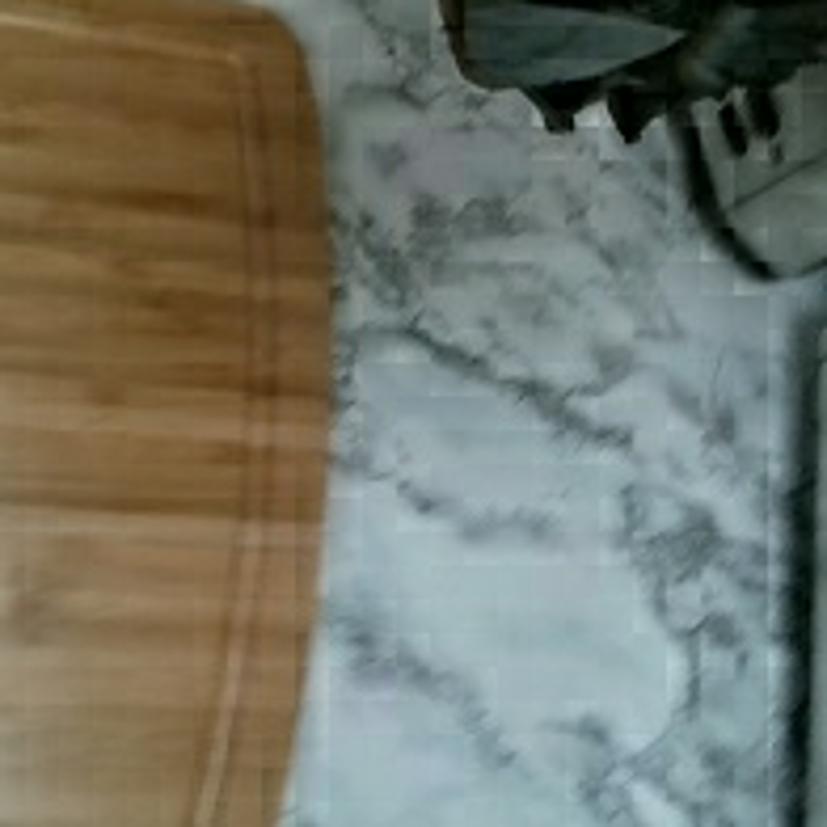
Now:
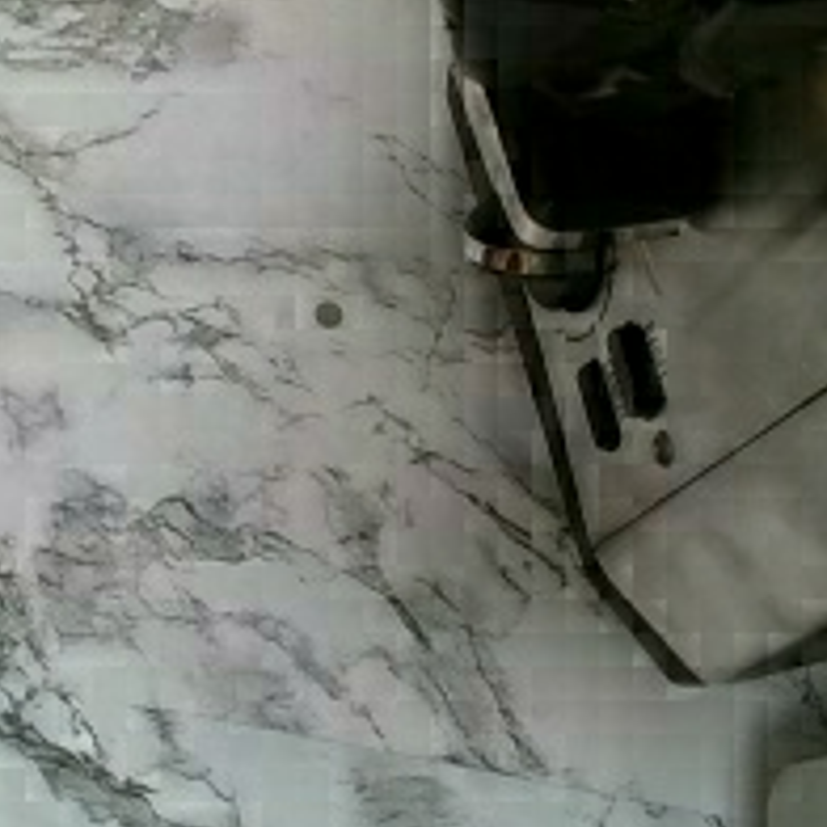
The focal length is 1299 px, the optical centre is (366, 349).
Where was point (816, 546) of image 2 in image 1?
out of view
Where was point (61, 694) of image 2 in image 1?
[434, 314]
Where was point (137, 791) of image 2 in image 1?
[481, 361]
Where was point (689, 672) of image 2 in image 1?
[774, 273]
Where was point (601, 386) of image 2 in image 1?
[734, 120]
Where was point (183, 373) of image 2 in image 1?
[466, 125]
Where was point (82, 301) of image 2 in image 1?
[402, 85]
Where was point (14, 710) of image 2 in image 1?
[412, 324]
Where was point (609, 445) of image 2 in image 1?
[740, 151]
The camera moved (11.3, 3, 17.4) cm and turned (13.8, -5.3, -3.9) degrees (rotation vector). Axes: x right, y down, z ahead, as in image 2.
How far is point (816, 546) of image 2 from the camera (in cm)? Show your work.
In image 1: out of view, so can't triangulate
Depth by eye ≈ 18.5 cm
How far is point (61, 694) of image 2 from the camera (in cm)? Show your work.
In image 1: (434, 314)
Lens distortion: small
Corrected for the turn = (434, 314) rotated by (-13.8, 5.3, 3.9) degrees = (550, 641)
Parallax in x = 550 - 61 = 489 px
Pixels from centre = 550 - 366 = 184 px
Depth = (focal length * move right - pixels from centre * move ahead) / parallax = (1299 * 11.3 - 184 * 17.4) / 489 = (14678.7 - 3201.6) / 489 = 11477.1 / 489 = 23.5 cm
